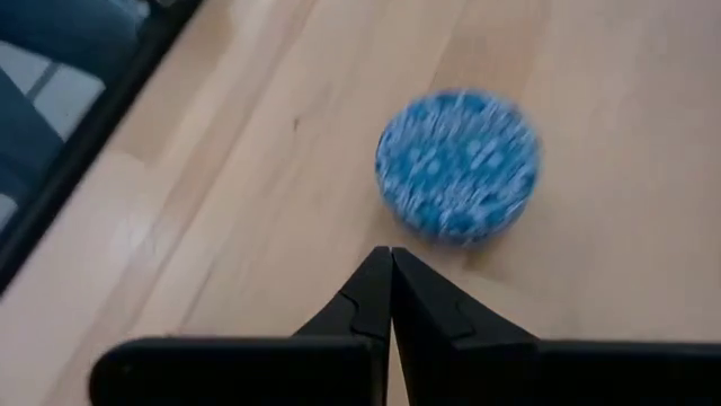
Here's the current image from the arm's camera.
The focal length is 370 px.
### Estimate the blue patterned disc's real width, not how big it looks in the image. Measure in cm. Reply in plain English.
A gripper closing on the blue patterned disc needs an opening of about 6.1 cm.

